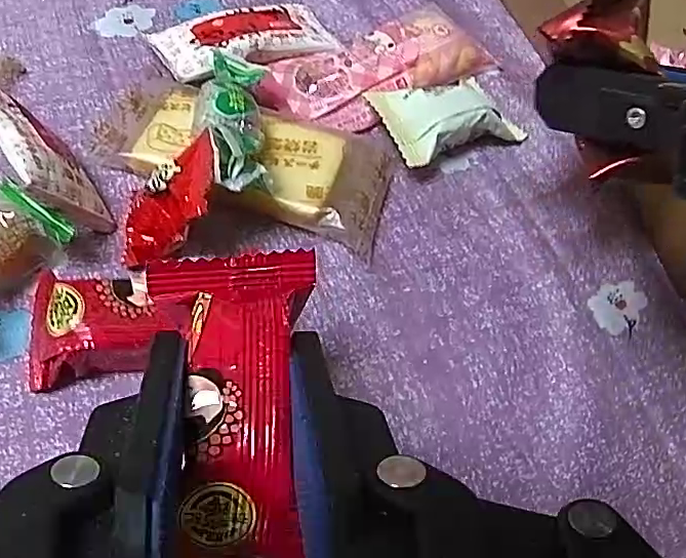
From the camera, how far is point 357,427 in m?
0.094

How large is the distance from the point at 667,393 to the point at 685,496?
3.4 cm

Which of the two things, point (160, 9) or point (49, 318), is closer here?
point (49, 318)

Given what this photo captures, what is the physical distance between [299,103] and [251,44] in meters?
0.029

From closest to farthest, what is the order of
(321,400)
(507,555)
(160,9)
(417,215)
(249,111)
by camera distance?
(507,555)
(321,400)
(249,111)
(417,215)
(160,9)

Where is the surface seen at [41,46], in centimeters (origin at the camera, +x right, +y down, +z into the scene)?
(-12.2, -9.3, 22.3)

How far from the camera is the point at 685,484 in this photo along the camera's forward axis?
6.39 inches

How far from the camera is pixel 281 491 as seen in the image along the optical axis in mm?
99

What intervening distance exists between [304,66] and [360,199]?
2.55 inches

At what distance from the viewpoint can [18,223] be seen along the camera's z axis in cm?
15.4

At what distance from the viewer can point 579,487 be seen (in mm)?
159

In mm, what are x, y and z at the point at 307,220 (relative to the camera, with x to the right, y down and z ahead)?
(-11, -18, 187)

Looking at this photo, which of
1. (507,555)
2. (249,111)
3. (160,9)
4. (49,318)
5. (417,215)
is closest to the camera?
(507,555)

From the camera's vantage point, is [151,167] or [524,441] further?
[151,167]

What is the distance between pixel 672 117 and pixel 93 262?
0.526 ft

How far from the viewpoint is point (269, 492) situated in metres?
0.098

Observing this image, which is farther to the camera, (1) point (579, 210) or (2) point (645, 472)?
(1) point (579, 210)

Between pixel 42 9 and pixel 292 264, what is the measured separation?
0.641 feet

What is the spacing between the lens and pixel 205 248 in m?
0.183

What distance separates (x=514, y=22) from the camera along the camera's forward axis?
272 millimetres

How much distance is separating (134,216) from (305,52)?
0.100 meters

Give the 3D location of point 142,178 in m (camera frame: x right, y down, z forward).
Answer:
(-0.065, -0.032, 0.194)

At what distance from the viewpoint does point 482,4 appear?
275 millimetres
